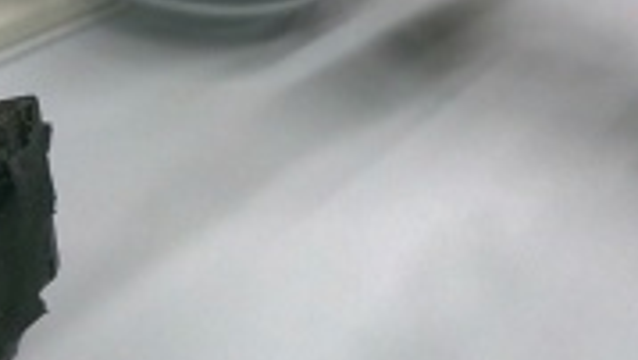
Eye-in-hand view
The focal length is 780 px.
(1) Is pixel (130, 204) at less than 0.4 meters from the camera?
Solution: Yes
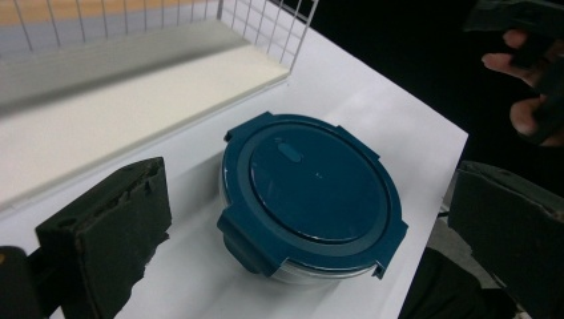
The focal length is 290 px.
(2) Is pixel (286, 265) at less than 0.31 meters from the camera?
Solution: Yes
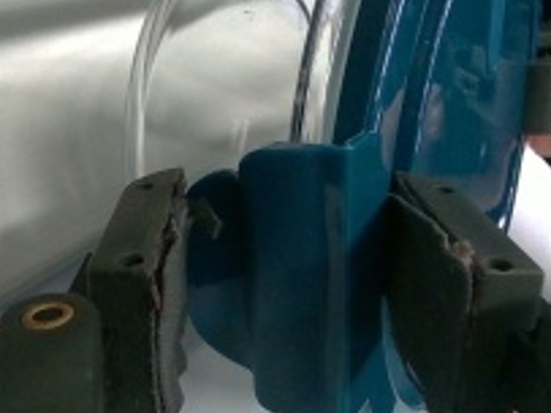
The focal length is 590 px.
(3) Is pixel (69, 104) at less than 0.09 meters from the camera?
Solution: No
